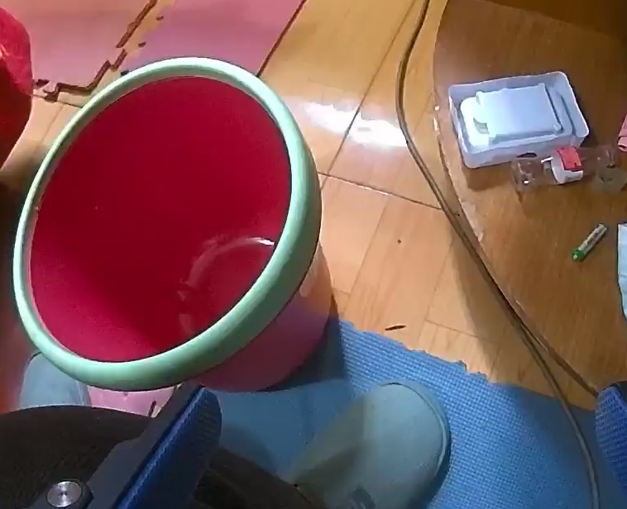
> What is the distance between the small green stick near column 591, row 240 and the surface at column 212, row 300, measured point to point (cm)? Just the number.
39.0
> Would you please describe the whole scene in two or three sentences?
An empty red bin with a light green rim stands on a wood-look floor, partly surrounded by pink and blue foam mats. To the right, a dark cable runs past a brown surface holding a white plastic tray, a clear bottle-like item and a small green cylinder that looks like a battery. At the bottom, a greenish-grey shoe or slipper and parts of a black and blue gripper are visible.
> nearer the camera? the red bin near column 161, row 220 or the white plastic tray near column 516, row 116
white plastic tray
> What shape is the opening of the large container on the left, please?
Round
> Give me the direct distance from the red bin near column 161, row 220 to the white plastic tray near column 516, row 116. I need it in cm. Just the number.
35.3
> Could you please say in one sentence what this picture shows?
The picture shows a red bin with a pale green rim on a wooden floor, with foam mats, a cable and a few small items around it.
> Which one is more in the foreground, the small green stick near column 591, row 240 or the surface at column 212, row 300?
small green stick near column 591, row 240
